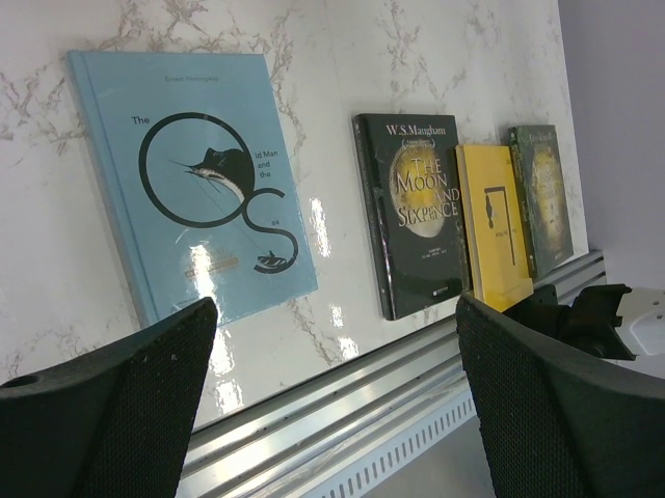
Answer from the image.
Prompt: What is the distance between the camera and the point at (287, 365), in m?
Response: 0.374 m

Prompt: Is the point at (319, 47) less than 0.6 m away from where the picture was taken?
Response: yes

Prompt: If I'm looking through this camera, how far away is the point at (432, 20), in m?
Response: 0.505 m

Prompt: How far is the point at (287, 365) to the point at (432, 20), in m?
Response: 0.447 m

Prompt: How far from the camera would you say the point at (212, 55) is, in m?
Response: 0.329 m

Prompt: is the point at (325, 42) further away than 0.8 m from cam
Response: no

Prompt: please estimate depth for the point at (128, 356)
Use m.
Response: 0.090 m

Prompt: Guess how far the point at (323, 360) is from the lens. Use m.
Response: 0.396 m

